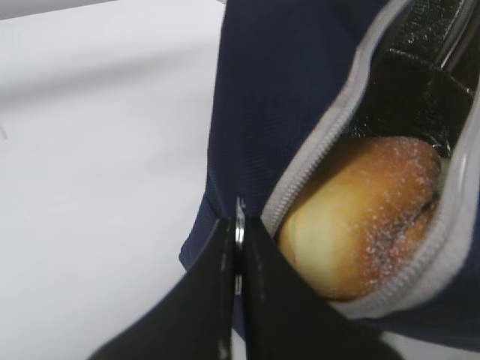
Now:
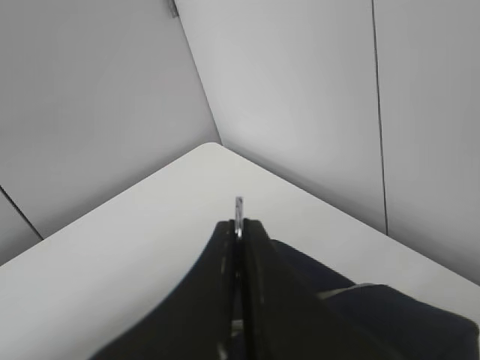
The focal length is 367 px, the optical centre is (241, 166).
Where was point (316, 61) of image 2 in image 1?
out of view
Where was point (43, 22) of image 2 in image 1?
out of view
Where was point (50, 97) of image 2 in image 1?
out of view
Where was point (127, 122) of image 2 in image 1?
out of view
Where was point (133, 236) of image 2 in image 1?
[111, 37]
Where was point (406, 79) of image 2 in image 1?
out of view
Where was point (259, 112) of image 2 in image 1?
out of view
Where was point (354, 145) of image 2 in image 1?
out of view
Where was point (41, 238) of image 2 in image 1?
out of view
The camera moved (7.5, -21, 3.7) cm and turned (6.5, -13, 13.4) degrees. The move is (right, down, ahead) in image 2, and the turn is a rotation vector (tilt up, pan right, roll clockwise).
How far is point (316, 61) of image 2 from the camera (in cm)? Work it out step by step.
Same point in image 1: out of view, so can't triangulate
Estimated depth ~ 46.1 cm
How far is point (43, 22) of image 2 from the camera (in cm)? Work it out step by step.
Same point in image 1: out of view, so can't triangulate
Estimated depth ~ 57.4 cm
